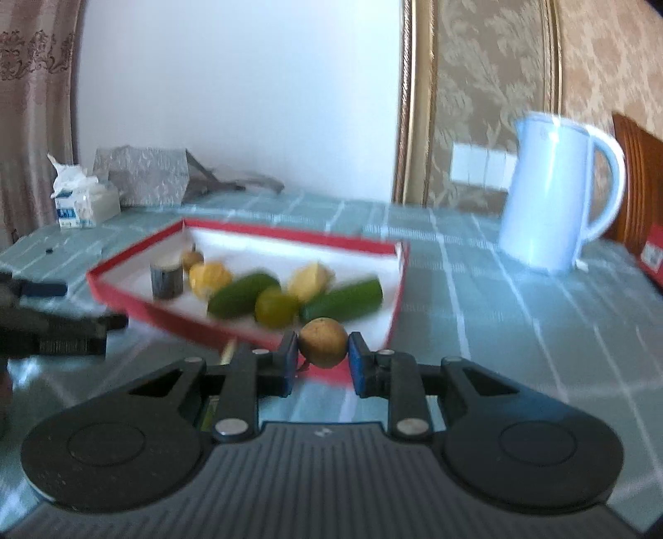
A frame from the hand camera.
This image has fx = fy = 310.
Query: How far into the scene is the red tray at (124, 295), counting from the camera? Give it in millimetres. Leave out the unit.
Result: 244
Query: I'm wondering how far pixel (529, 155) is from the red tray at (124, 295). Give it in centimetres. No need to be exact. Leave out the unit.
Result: 55
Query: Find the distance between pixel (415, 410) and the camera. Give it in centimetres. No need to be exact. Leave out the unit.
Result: 6
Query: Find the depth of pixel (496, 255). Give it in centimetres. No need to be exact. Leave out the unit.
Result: 43
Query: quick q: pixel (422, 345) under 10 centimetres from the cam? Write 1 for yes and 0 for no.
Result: 0
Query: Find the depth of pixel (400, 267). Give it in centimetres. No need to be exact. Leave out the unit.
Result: 35
